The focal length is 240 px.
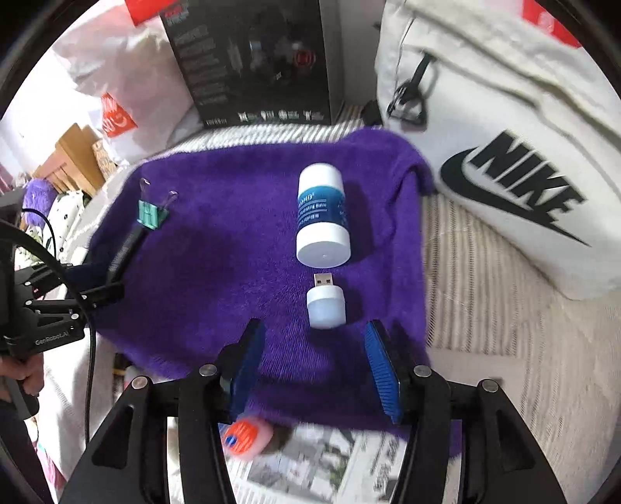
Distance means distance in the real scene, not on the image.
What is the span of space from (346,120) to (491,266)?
25.4 cm

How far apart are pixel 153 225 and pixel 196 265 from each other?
8.8cm

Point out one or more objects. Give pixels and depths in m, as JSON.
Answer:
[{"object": "white USB plug light", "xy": [326, 302], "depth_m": 0.139}]

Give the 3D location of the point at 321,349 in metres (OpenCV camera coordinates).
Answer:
(0.004, 0.055, 0.145)

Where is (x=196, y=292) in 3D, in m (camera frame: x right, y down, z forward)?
(-0.097, 0.024, 0.175)

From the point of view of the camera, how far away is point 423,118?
0.149 meters

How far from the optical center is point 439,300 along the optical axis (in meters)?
0.156

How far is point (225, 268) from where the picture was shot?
0.598 feet

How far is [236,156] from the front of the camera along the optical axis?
0.708 ft

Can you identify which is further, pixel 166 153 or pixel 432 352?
pixel 166 153

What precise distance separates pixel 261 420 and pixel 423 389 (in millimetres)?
105

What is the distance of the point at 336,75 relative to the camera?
0.235m

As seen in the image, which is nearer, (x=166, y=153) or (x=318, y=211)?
(x=318, y=211)

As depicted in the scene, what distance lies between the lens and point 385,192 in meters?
0.182

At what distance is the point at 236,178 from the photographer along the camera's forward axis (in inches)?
8.97

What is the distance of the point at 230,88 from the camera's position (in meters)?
0.243
